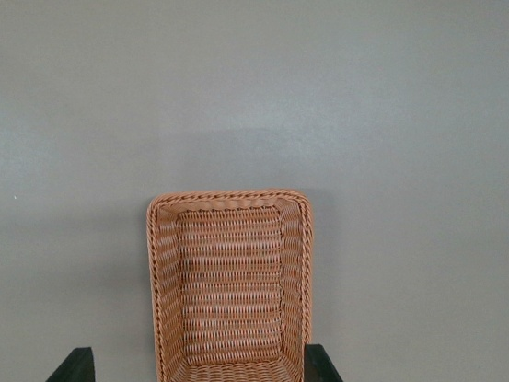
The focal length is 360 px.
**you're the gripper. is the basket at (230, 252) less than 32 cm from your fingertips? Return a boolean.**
false

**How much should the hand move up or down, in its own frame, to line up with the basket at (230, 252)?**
down 3.9 cm

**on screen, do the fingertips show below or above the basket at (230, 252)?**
below

